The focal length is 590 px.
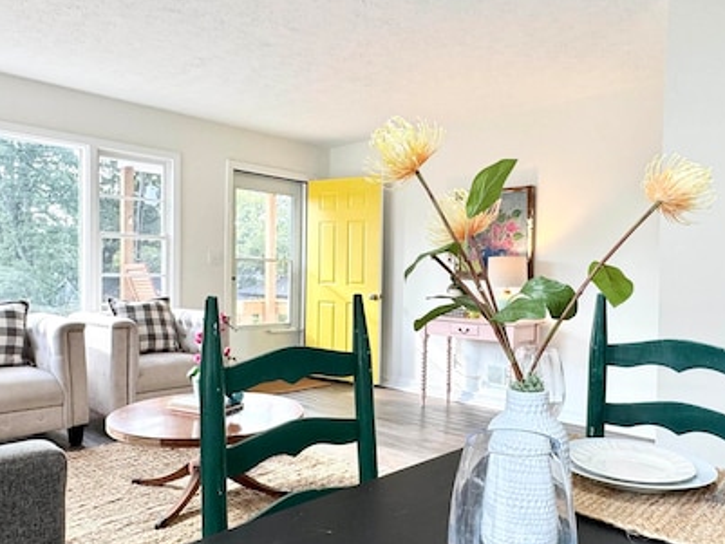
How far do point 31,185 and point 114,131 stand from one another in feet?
2.34

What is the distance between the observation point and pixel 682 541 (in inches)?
29.8

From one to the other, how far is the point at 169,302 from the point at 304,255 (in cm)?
182

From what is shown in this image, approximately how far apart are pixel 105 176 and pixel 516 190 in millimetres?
3133

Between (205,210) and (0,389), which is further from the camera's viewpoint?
(205,210)

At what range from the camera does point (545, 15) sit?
287 cm

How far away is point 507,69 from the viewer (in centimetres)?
365

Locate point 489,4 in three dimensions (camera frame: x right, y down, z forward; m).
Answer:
(0.61, -1.26, 2.78)

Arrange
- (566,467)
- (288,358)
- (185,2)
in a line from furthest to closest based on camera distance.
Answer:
1. (185,2)
2. (288,358)
3. (566,467)

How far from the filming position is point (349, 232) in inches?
216

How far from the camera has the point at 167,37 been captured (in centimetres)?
332

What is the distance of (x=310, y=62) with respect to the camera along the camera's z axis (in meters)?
3.66

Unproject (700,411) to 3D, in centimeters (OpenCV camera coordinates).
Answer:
(74, 31, 123)

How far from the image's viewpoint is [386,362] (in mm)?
5435

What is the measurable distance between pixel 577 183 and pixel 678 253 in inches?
67.8

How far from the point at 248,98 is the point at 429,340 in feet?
7.88

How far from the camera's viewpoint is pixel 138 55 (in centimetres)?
362

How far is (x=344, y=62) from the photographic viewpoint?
3.64 metres

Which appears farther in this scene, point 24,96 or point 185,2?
point 24,96

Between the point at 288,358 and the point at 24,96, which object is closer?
the point at 288,358

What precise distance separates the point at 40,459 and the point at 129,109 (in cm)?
382

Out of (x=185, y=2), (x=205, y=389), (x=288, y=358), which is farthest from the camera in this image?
(x=185, y=2)

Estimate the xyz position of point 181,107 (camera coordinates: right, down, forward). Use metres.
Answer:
(-1.40, -1.29, 4.78)
